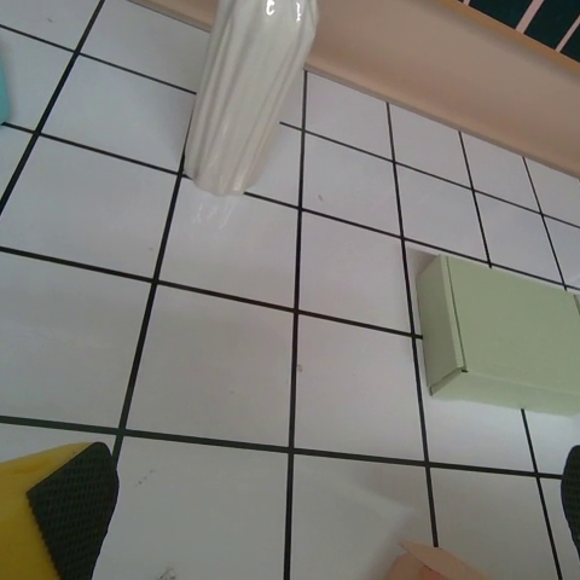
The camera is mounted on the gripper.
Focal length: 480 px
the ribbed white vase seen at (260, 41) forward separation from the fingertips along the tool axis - 23.4 cm.
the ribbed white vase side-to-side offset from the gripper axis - Left by 4.3 cm.
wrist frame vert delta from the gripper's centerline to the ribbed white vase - Up by 8.0 cm.
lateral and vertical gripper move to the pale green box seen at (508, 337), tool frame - Right by 13.2 cm, down by 12.2 cm.
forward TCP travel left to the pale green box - 24.6 cm.
